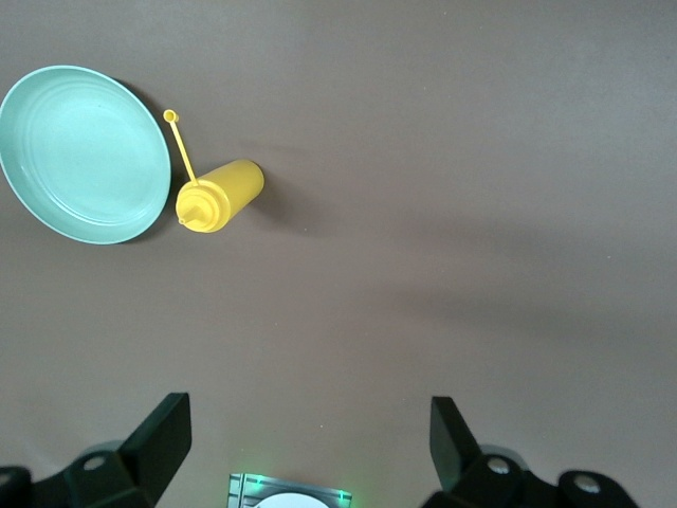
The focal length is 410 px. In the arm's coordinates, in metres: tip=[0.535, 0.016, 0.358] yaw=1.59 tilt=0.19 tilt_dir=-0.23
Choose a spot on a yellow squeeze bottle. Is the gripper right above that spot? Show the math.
Yellow squeeze bottle: pixel (209, 200)
Going straight down, the gripper lands at: (343, 220)
Offset right in the picture: about -0.109 m
Offset up in the picture: about 0.049 m
Picture right, in the arm's axes = (cos(yaw), sin(yaw)) = (cos(1.59), sin(1.59)) = (-0.019, 1.000)
Picture up, in the arm's axes = (-sin(yaw), cos(yaw)) = (-1.000, -0.019)
Move = offset right * picture right + offset up * picture up = -0.109 * (-0.019, 1.000) + 0.049 * (-1.000, -0.019) = (-0.047, -0.110) m
Target = tip + move = (0.535, 0.016) + (-0.047, -0.110) = (0.488, -0.094) m
Length of the move = sqrt((-0.047)^2 + (-0.110)^2) = 0.120 m
Lined up (within 0.02 m)? 0.120 >= 0.02, so no
